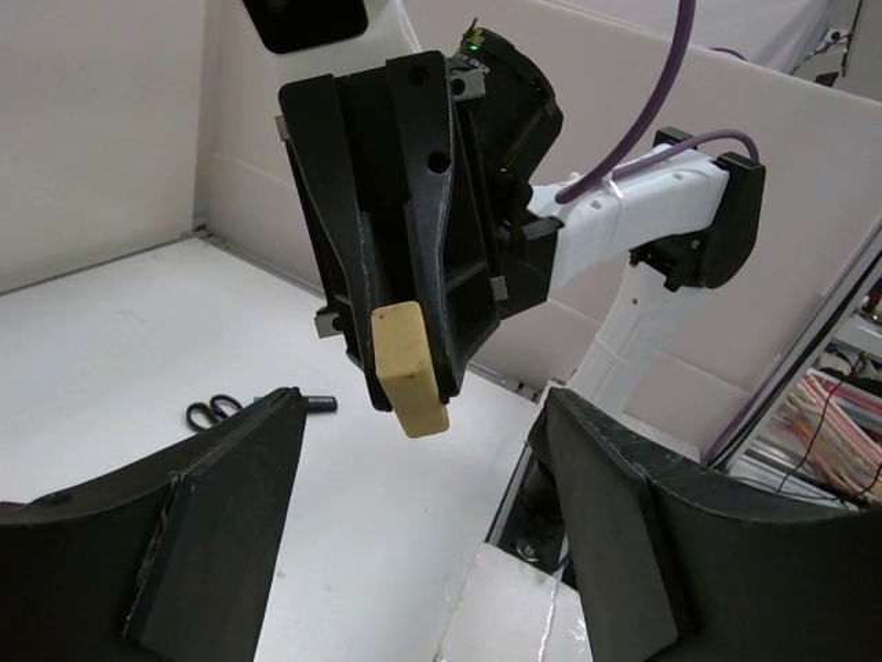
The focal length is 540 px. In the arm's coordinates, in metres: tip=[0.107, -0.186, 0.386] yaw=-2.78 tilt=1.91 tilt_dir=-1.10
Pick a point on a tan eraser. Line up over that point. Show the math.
Tan eraser: at (405, 373)
Where the gripper would land: (423, 397)
Offset right in the picture ≈ -0.008 m
Offset up in the picture ≈ -0.015 m (measured in the arm's xy plane; from this camera angle, the point appears above the landing spot)
Picture right, in the arm's axes = (cos(yaw), sin(yaw)) = (cos(-2.78), sin(-2.78)) = (-0.935, -0.354)
Picture up, in the arm's axes = (-sin(yaw), cos(yaw)) = (0.354, -0.935)
Move = offset right × picture right + offset up × picture up = -0.008 × (-0.935, -0.354) + (-0.015) × (0.354, -0.935) = (0.002, 0.017) m
Goal = tip + move = (0.107, -0.186) + (0.002, 0.017) = (0.109, -0.169) m
Distance to move = √(0.002² + 0.017²) = 0.017 m
Lined up to begin with (within 0.02 m)? 0.017 < 0.02, so yes
